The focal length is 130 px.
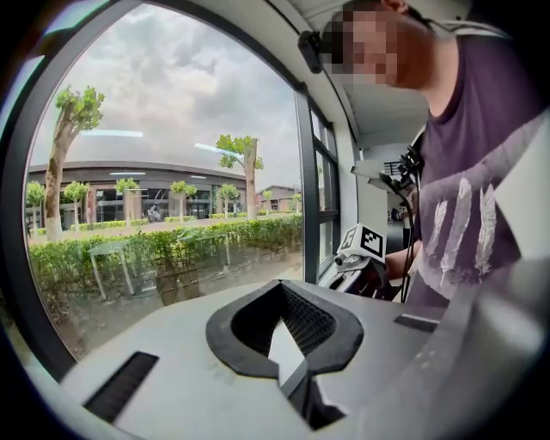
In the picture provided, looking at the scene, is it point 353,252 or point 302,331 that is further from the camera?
point 353,252

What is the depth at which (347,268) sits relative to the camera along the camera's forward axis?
23.1cm

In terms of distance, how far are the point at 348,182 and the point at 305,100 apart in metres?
1.016

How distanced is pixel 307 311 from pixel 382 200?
172.5cm

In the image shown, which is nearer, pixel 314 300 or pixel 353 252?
pixel 314 300

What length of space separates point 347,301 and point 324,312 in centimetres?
1.8

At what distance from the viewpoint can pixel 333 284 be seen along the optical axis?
9.54 inches

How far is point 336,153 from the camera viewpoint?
1.439 m

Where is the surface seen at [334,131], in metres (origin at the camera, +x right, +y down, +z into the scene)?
(0.753, -1.161, 1.428)

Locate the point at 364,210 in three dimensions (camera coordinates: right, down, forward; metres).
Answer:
(1.058, -0.114, 1.397)

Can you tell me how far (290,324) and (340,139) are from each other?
1.899 meters

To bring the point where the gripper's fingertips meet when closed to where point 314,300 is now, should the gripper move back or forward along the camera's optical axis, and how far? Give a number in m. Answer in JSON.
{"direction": "back", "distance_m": 0.036}

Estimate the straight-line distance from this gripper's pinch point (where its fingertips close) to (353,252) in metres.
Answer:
0.179

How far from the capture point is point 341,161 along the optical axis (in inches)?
57.04

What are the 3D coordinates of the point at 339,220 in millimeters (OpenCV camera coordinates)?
(783, 11, 1532)

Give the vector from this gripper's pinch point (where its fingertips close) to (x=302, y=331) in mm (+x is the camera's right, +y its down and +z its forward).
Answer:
(11, 28, -34)

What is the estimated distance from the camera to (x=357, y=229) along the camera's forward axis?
24.4 centimetres

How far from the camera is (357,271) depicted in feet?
0.654

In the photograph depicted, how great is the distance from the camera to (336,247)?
1516 mm

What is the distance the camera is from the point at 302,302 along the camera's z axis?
7.9 cm

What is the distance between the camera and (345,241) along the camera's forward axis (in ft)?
0.890

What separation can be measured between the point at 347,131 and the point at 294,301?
1.938 m

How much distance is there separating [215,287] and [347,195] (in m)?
1.601
